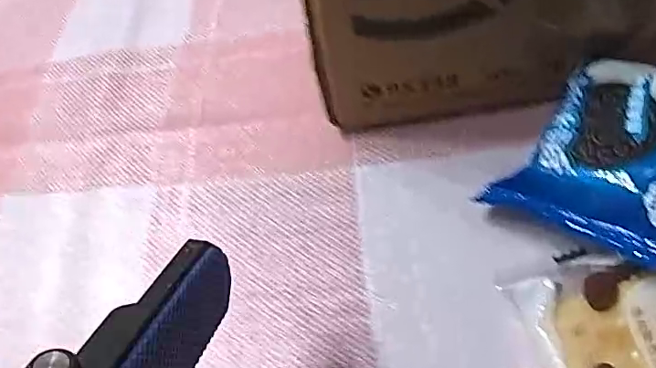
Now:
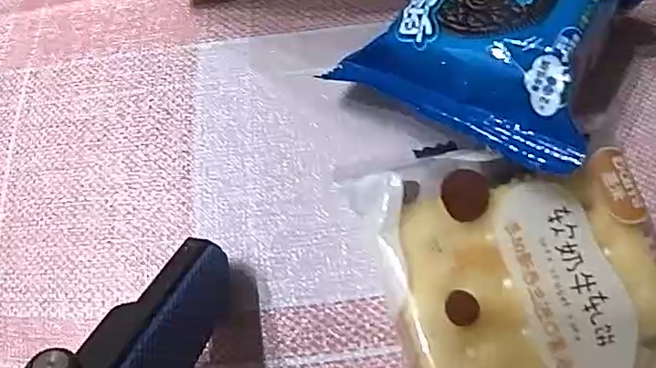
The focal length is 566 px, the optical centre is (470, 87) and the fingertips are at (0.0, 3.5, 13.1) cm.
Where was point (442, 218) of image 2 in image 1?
[586, 310]
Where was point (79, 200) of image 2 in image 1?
[255, 304]
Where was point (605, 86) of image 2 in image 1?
out of view
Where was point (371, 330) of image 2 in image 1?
out of view
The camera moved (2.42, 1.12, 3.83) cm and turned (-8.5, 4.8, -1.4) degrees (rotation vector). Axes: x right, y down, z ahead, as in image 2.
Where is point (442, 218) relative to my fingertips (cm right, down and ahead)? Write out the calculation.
In image 1: (586, 310)
Lens distortion: too large to triangulate
Depth ≈ 12.6 cm
Right of the camera = (x - centre x) × depth / focal length = (442 - 470) × 12.6 / 566 = -0.6 cm
Down from the camera = (y - centre y) × depth / focal length = (218 - 87) × 12.6 / 566 = 2.9 cm
Offset = (right, down, depth) - fingertips = (-0.6, 2.9, 12.6) - (0.0, 3.5, 13.1) = (-0.6, -0.6, -0.5) cm
If I closed now, would that point be between the fingertips? yes
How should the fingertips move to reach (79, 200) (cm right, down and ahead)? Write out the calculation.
In image 1: (255, 304)
Lens distortion: too large to triangulate
Depth ≈ 12.3 cm
Right of the camera ≈ -10.5 cm
Down from the camera ≈ 3.1 cm
Offset = (right, down, depth) - fingertips = (-10.5, 3.1, 12.3) - (0.0, 3.5, 13.1) = (-10.5, -0.4, -0.8) cm
If I closed now, would that point be between the fingertips? no
